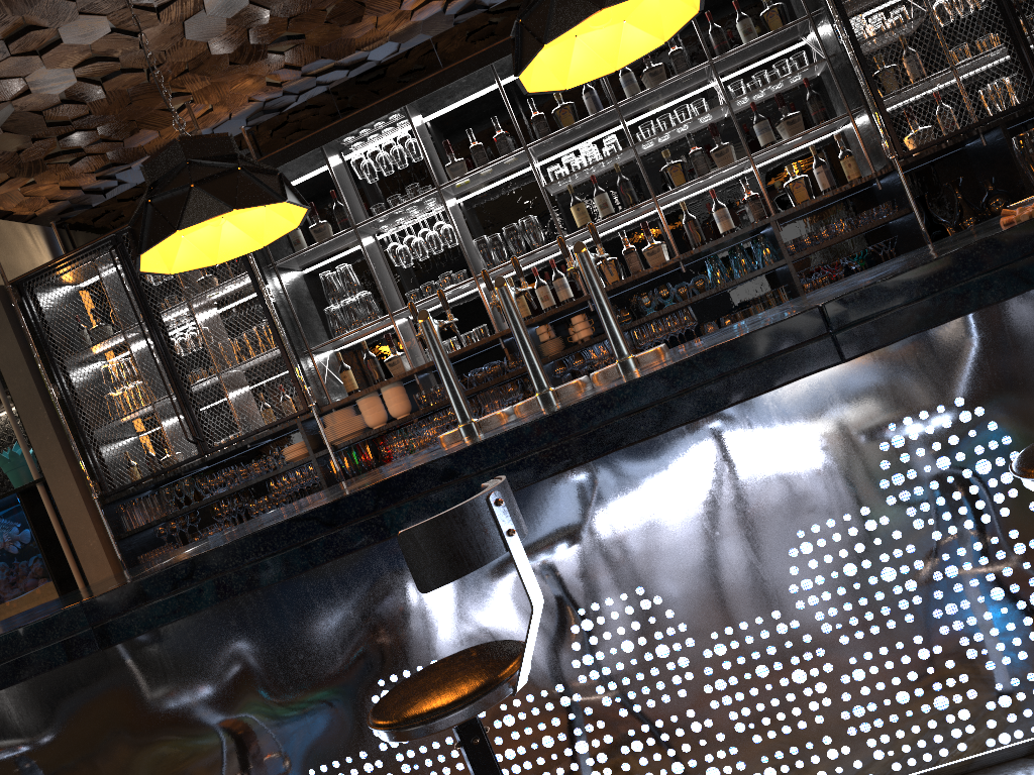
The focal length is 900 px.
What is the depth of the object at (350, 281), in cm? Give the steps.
Endpoints: (340, 264), (356, 294)
True size ≈ 21.3 cm
Size in the image = √((356 - 340)² + (294 - 264)²) = 34 px
Distance = focal length · true size / size in the image = 900 · 21.3 / 34 = 563.8 cm
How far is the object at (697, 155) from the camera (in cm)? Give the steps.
Endpoints: (688, 133), (706, 174)
True size ≈ 26.0 cm
Size in the image = √((706 - 688)² + (174 - 133)²) = 45 px
Distance = focal length · true size / size in the image = 900 · 26.0 / 45 = 520.0 cm
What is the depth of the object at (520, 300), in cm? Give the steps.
Endpoints: (508, 276), (527, 320)
True size ≈ 28.6 cm
Size in the image = √((527 - 508)² + (320 - 276)²) = 48 px
Distance = focal length · true size / size in the image = 900 · 28.6 / 48 = 536.2 cm
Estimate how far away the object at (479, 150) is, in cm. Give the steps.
Endpoints: (467, 128), (485, 166)
True size ≈ 25.0 cm
Size in the image = √((485 - 467)² + (166 - 128)²) = 42 px
Distance = focal length · true size / size in the image = 900 · 25.0 / 42 = 535.7 cm
